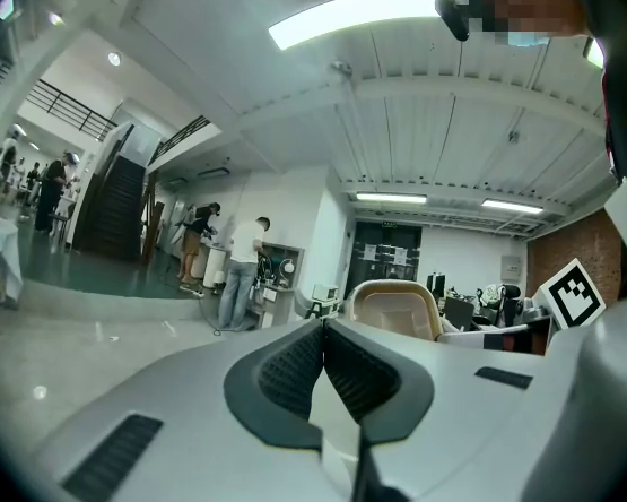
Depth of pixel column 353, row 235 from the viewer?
approx. 5.013 meters

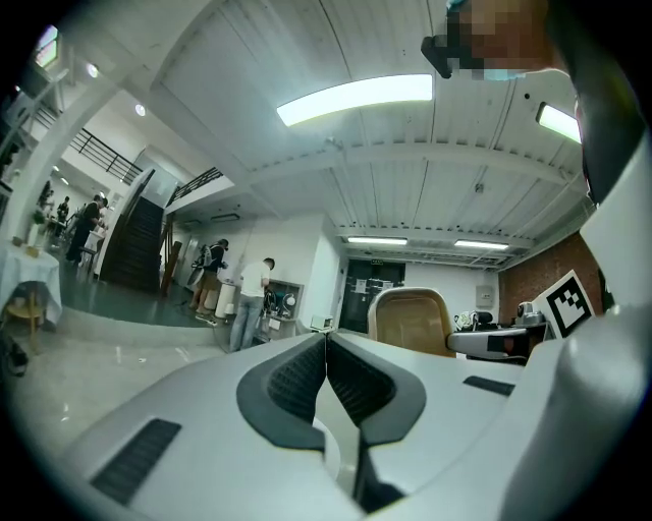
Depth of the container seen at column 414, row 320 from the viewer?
approx. 0.207 meters

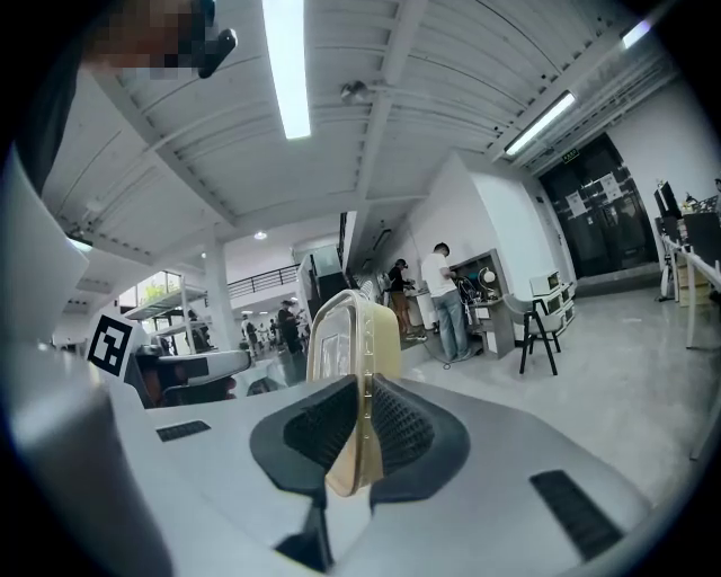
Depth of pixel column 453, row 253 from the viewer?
approx. 2.636 meters

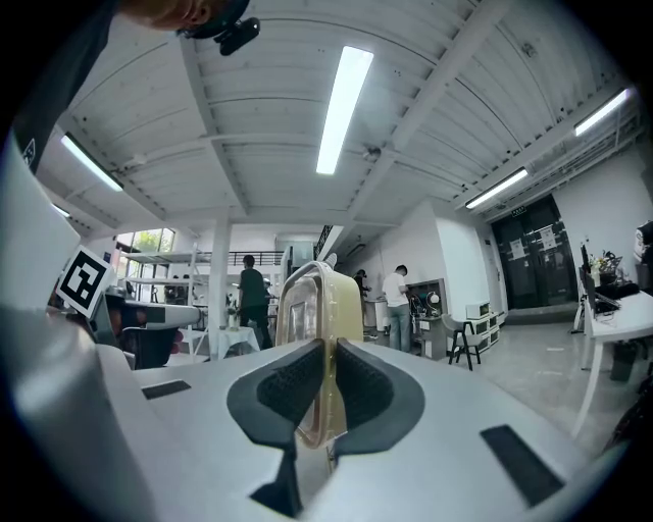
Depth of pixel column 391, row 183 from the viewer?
approx. 2.317 meters

